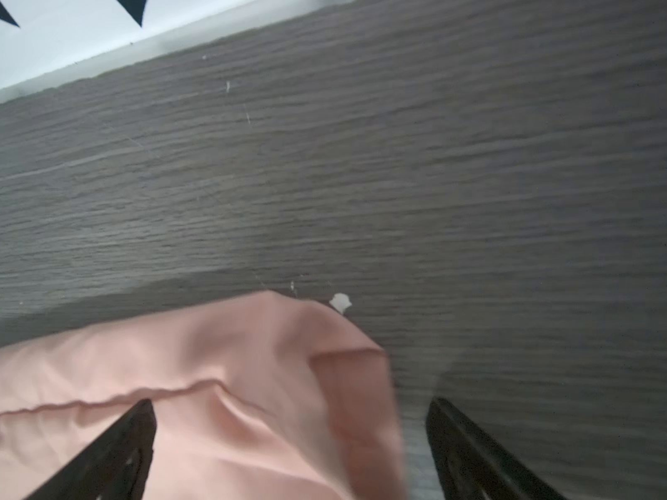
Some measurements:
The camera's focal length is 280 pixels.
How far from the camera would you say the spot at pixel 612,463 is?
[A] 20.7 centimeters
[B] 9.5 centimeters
B
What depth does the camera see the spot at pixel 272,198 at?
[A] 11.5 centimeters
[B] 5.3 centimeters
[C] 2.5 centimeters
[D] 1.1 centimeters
A
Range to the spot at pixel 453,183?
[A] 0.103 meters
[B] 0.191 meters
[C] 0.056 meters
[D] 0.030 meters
A
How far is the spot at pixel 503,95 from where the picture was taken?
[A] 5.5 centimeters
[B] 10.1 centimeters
B
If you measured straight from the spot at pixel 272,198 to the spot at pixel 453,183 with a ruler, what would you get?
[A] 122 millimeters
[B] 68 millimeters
B
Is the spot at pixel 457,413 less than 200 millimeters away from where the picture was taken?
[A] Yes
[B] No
A
